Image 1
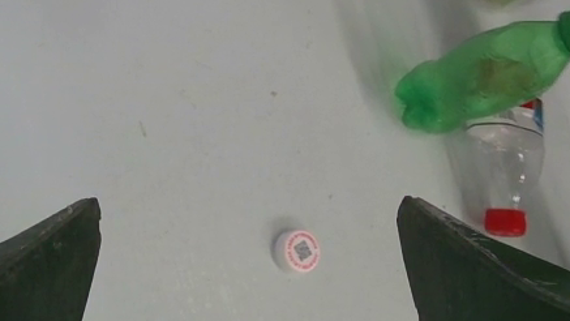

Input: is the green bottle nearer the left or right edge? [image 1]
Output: right
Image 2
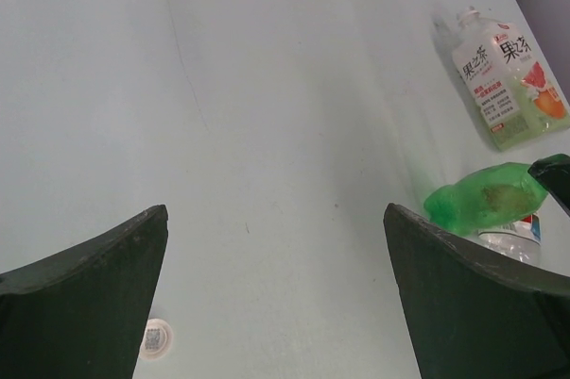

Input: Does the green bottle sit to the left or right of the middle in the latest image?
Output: right
